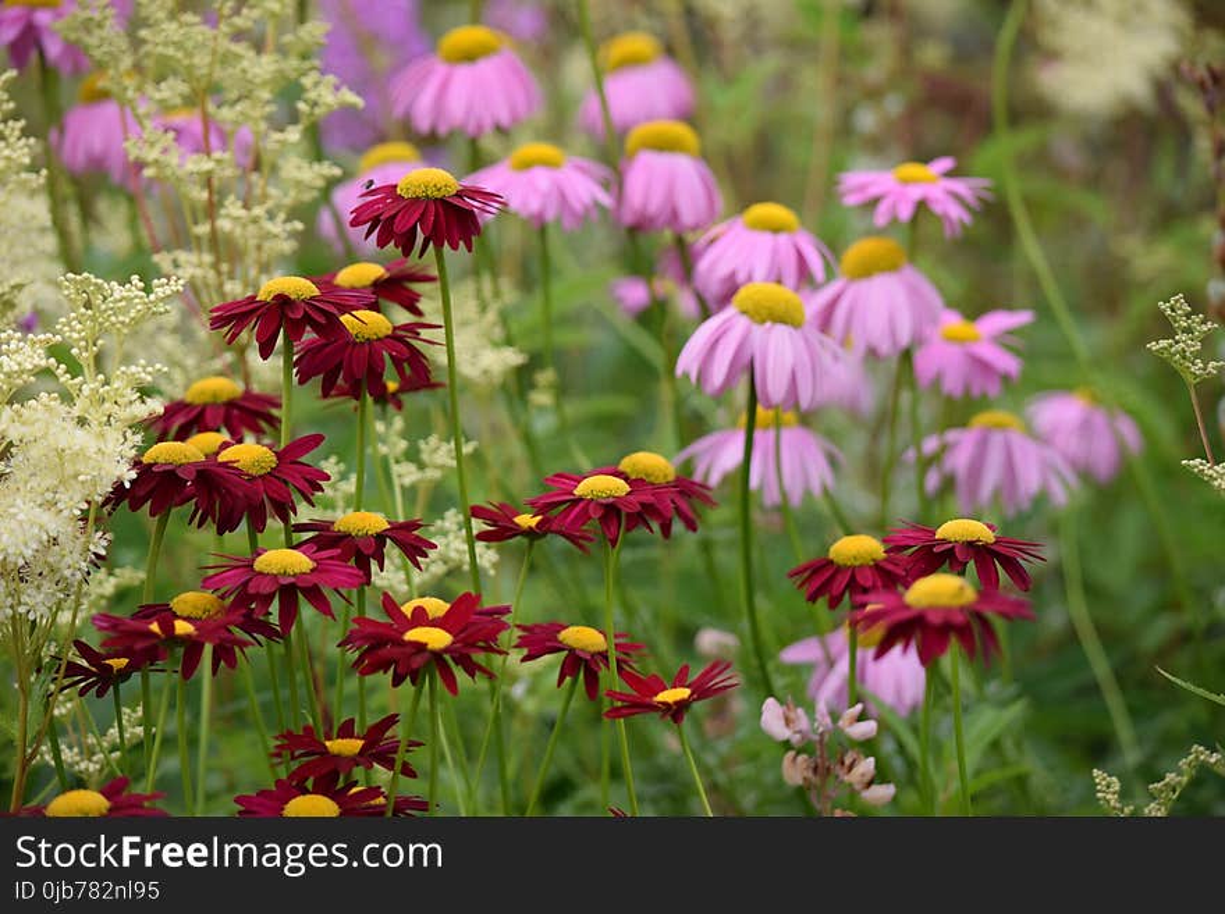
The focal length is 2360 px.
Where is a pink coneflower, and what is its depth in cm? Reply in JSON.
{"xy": [915, 192], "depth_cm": 89.4}
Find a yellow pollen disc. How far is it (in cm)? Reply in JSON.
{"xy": [769, 303], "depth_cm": 78.2}
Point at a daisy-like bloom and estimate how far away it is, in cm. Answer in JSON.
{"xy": [937, 616], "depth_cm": 61.2}
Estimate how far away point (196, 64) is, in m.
0.843
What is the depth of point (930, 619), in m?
0.612
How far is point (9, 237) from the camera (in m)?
0.838
